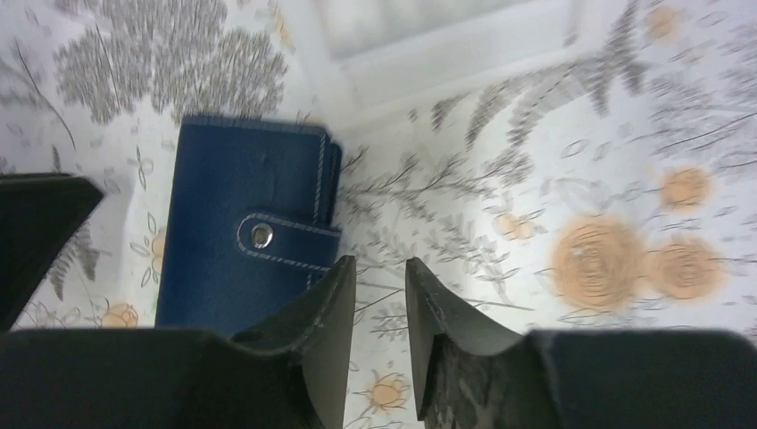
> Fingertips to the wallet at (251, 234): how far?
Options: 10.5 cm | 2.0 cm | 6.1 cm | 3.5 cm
6.1 cm
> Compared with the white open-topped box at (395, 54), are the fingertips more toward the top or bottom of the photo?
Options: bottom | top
bottom
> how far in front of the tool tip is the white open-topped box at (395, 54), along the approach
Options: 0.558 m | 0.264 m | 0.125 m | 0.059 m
0.059 m
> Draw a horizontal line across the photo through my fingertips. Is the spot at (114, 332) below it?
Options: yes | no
yes
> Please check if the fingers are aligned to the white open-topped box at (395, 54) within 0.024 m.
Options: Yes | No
No
